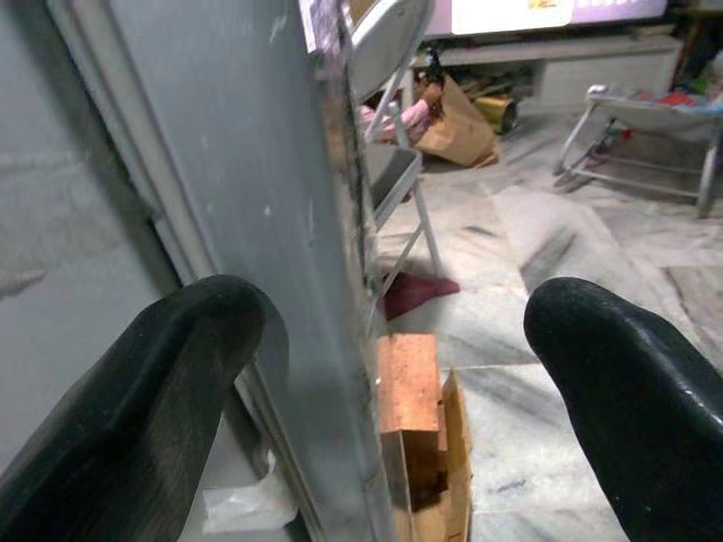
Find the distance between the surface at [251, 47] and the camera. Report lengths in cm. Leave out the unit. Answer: 7.9
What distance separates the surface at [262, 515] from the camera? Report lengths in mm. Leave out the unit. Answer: 154
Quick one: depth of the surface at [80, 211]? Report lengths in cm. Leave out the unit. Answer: 9.0
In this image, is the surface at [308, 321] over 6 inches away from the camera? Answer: nope
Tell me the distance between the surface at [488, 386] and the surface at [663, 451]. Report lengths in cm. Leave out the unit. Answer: 95.1
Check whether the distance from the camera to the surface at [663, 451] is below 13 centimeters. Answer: yep
